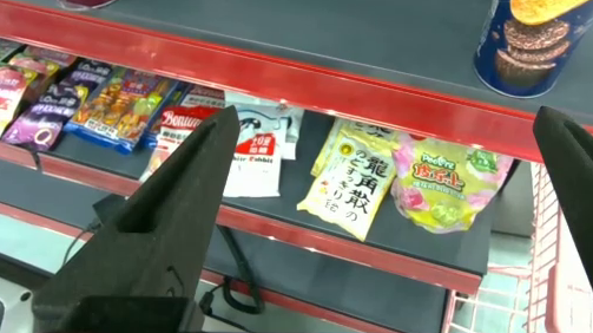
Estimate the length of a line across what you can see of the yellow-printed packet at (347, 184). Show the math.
Real size ≈ 16.3 cm
Opposite edges: (330, 222), (367, 144)
Apparent size = sqrt((367 - 330)^2 + (222 - 144)^2) = 86 px
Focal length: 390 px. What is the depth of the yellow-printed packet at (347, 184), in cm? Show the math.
Depth = focal length * real size / apparent size = 390 * 16.3 / 86 = 73.9 cm
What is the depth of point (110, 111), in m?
0.784
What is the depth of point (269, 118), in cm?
74.8
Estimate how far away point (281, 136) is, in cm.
73.0
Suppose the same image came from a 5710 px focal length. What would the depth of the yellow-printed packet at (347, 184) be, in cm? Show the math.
Depth = focal length * real size / apparent size = 5710 * 16.3 / 86 = 1082.2 cm
